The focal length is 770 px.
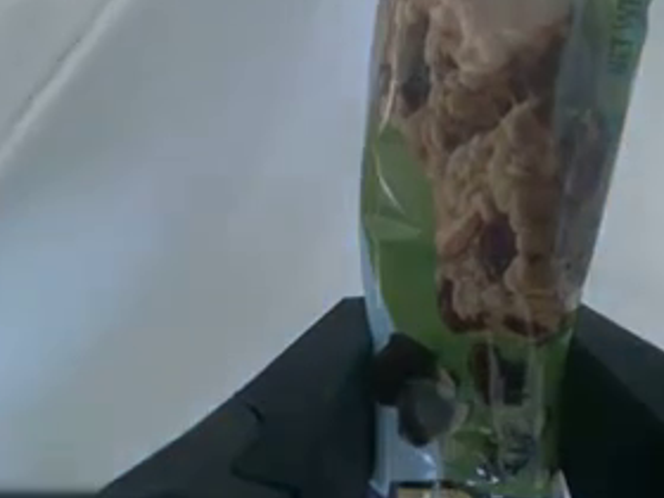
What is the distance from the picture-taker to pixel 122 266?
0.18m

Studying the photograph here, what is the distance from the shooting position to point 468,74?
0.08 metres

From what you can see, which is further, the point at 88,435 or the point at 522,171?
the point at 88,435

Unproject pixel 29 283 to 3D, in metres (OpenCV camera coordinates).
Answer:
(-0.071, 0.008, 0.185)

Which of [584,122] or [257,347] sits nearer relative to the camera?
[584,122]

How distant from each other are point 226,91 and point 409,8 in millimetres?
111

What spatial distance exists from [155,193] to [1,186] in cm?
3.9

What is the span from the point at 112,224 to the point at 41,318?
0.089 ft

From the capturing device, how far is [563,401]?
0.301 feet

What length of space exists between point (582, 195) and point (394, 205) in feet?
0.07

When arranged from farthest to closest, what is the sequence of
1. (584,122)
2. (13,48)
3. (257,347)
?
1. (13,48)
2. (257,347)
3. (584,122)

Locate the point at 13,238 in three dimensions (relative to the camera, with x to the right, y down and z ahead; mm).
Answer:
(-76, -3, 187)

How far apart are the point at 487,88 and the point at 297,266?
10.1cm

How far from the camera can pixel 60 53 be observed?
19.2 centimetres

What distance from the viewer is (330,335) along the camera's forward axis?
0.305 ft

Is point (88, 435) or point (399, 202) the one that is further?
point (88, 435)

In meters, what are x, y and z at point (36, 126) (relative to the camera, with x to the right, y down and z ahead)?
(-0.072, -0.030, 0.190)

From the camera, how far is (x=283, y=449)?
0.07 meters

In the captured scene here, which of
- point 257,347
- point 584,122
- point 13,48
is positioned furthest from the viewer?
point 13,48

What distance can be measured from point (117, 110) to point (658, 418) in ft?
0.50

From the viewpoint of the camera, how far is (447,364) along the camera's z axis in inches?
3.34

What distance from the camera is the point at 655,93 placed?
16.9cm

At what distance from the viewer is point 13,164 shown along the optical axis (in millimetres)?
189
